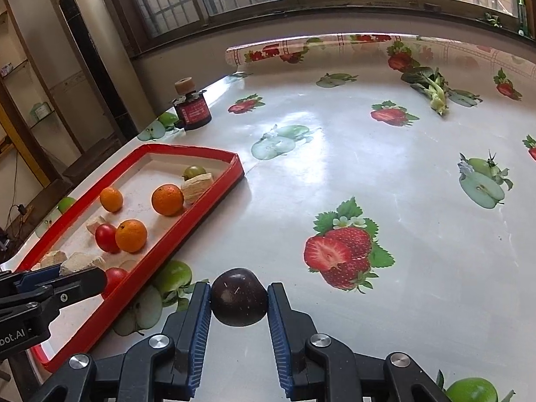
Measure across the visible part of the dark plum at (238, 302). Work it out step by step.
Actual size ~ 2.5 cm
Endpoints: (236, 268), (241, 326)
Size in pixels = sqrt((241 - 236)**2 + (326 - 268)**2) = 58 px
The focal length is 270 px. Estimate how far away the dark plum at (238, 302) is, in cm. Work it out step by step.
Distance from the camera = focal length * actual size / size in pixels = 270 * 2.5 / 58 = 11.6 cm
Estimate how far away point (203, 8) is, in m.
1.356
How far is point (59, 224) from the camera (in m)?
0.328
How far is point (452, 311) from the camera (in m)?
0.139
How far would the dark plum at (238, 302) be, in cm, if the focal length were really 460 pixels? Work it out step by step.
Distance from the camera = focal length * actual size / size in pixels = 460 * 2.5 / 58 = 19.8 cm
